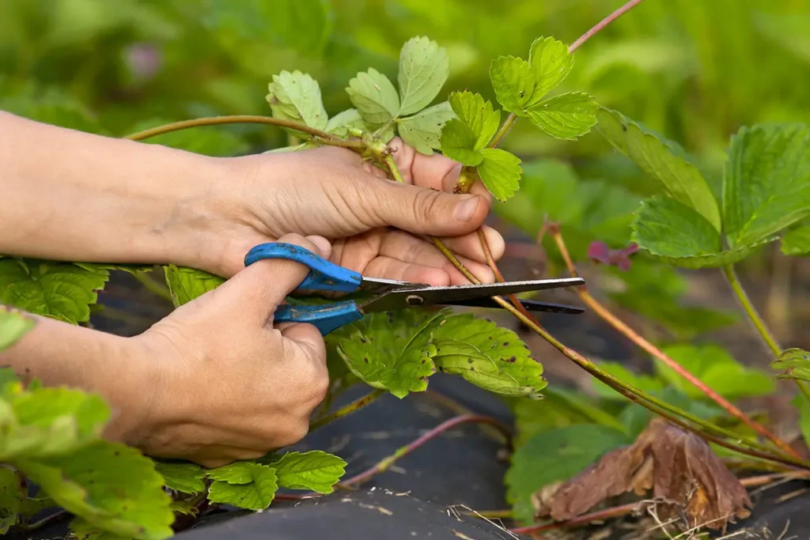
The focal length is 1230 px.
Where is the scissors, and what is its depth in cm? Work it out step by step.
Pixel: (388, 291)
Endpoints: (244, 264), (582, 310)
Apparent size = sqrt((582 - 244)^2 + (310 - 264)^2) = 341 px
Physical size ≈ 19.4 cm
Depth = focal length * physical size / apparent size = 1230 * 19.4 / 341 = 70.0 cm
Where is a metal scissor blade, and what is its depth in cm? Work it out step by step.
Pixel: (460, 294)
Endpoints: (361, 307), (583, 279)
Apparent size = sqrt((583 - 361)^2 + (307 - 279)^2) = 224 px
Physical size ≈ 12.6 cm
Depth = focal length * physical size / apparent size = 1230 * 12.6 / 224 = 69.2 cm
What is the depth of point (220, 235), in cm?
74.0
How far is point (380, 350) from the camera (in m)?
0.697
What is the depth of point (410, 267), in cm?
74.0
